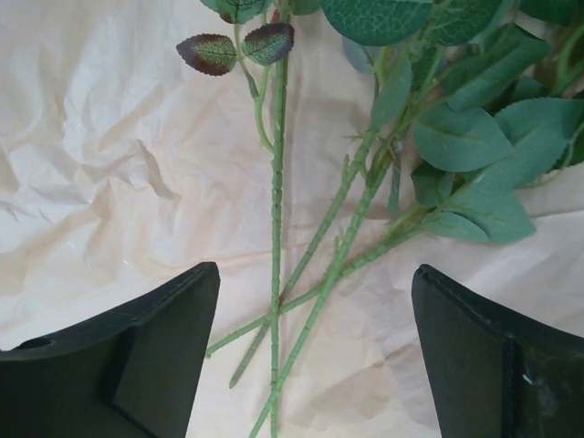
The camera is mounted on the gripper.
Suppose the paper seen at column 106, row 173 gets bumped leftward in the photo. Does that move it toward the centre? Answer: no
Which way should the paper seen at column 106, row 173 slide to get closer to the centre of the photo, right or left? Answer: right
